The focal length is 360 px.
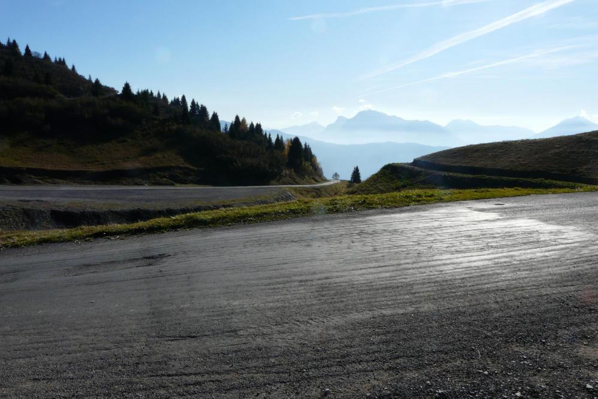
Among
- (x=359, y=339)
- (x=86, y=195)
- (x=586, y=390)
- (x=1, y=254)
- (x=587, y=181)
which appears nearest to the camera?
(x=586, y=390)

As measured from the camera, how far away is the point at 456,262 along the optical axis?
7301 millimetres

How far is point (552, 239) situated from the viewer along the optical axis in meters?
8.61

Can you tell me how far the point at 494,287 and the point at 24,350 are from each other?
23.4 ft

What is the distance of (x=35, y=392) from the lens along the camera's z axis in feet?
13.1

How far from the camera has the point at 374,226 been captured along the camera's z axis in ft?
37.5

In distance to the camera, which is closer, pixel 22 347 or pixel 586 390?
pixel 586 390

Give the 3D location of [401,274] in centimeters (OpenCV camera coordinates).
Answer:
(196, 143, 677)

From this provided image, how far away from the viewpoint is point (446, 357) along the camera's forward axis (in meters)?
4.11

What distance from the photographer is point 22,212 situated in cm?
2095

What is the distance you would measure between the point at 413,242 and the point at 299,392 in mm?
6200

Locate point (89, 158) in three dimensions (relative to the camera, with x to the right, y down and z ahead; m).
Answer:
(-37.12, -7.27, 63.00)

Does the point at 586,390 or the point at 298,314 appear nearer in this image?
the point at 586,390

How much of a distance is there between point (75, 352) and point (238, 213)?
1025 cm

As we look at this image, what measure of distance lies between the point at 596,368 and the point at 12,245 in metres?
15.4

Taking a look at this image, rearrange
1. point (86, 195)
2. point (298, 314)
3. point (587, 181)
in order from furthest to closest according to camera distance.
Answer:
point (587, 181) > point (86, 195) > point (298, 314)

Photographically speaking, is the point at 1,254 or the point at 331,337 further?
the point at 1,254

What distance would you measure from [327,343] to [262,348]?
828 millimetres

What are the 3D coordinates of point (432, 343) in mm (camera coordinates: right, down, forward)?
(1647, 1780, 4391)

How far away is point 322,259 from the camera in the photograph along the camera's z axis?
821 centimetres

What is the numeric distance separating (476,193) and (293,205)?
32.2ft

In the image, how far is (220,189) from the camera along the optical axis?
140 feet

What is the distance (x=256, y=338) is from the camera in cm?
477
